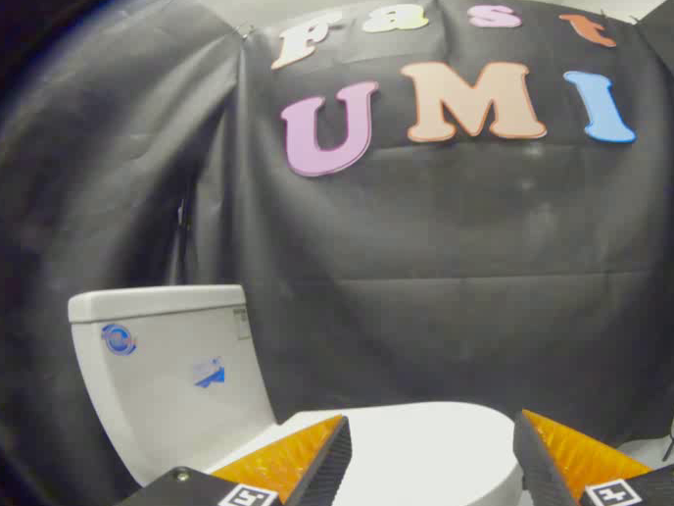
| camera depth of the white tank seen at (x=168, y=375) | 42 centimetres |
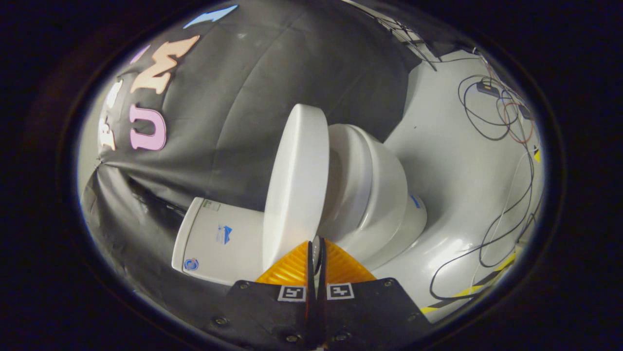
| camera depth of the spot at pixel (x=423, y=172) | 44 centimetres |
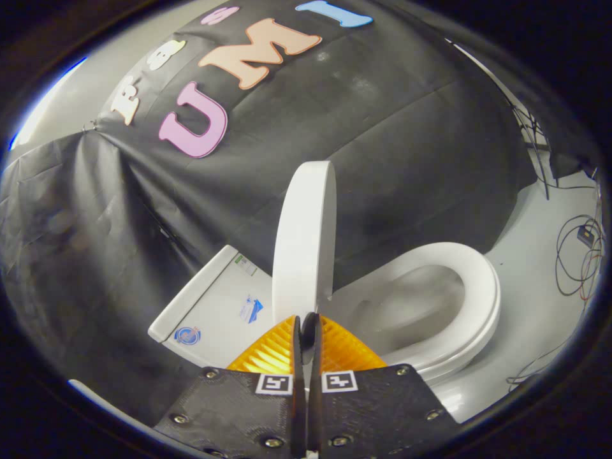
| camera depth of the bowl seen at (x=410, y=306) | 43 centimetres |
